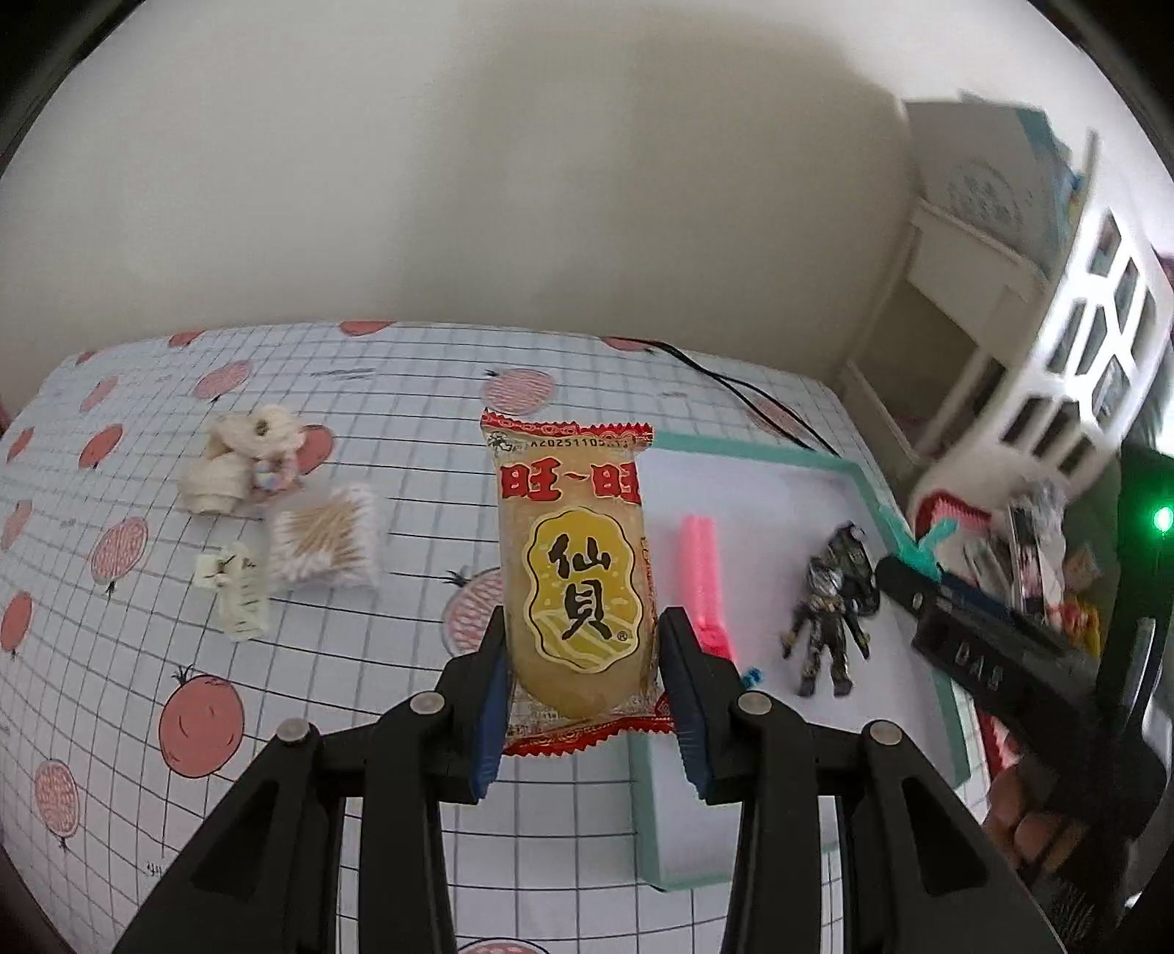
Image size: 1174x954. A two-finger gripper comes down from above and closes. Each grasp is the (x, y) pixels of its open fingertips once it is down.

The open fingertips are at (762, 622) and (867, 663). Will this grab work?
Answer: Yes

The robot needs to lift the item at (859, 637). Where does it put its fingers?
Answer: [[785, 611], [856, 663]]

